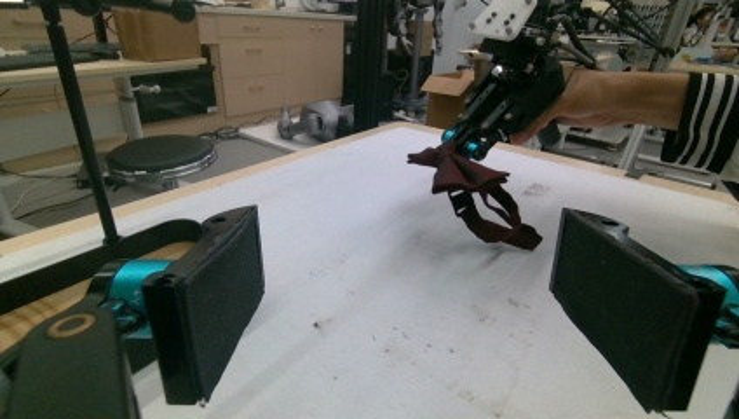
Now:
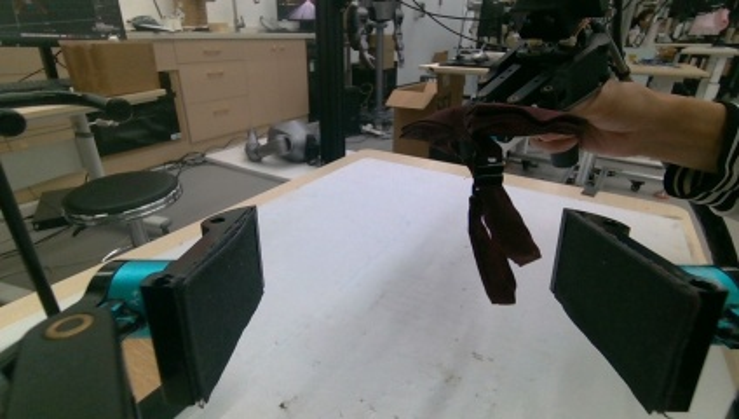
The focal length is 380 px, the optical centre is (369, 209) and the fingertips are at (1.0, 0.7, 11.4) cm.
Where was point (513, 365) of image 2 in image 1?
[549, 313]
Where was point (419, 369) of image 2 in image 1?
[453, 307]
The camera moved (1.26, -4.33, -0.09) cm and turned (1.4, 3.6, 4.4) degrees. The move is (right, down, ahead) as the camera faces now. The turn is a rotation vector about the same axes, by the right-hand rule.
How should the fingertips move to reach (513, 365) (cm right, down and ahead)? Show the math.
Same point in image 1: (549, 313)
Lens distortion: small
Without the rotation = (549, 313) rotated by (-1.4, -3.6, -4.4) degrees = (529, 307)
Shift in y = 307 - 365 = -58 px
Pixels from centre = 307 - 209 = 98 px
Depth = (focal length * move down - pixels from centre * move ahead) / shift = (380 * (-4.33) - 98 * (-0.09)) / (-58) = (-1645.4 - (-8.82)) / (-58) = -1636.58 / (-58) = 28.2 cm
Right of the camera: about 10.8 cm
Down from the camera: about 11.8 cm
Offset = (right, down, depth) - fingertips = (10.8, 11.8, 28.2) - (1.0, 0.7, 11.4) = (9.8, 11.1, 16.8) cm
Between the fingers? no
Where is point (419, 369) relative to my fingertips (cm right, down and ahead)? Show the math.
Same point in image 1: (453, 307)
Lens distortion: small
Without the rotation = (453, 307) rotated by (-1.4, -3.6, -4.4) degrees = (436, 310)
Shift in y = 310 - 369 = -59 px
Pixels from centre = 310 - 209 = 101 px
Depth = (focal length * move down - pixels from centre * move ahead) / shift = (380 * (-4.33) - 101 * (-0.09)) / (-59) = (-1645.4 - (-9.09)) / (-59) = -1636.31 / (-59) = 27.7 cm
Right of the camera = (x - centre x) * depth / focal length = (419 - 369) * 27.7 / 380 = 3.6 cm
Down from the camera = (y - centre y) * depth / focal length = (369 - 209) * 27.7 / 380 = 11.7 cm
Offset = (right, down, depth) - fingertips = (3.6, 11.7, 27.7) - (1.0, 0.7, 11.4) = (2.6, 11.0, 16.3) cm
Between the fingers? no
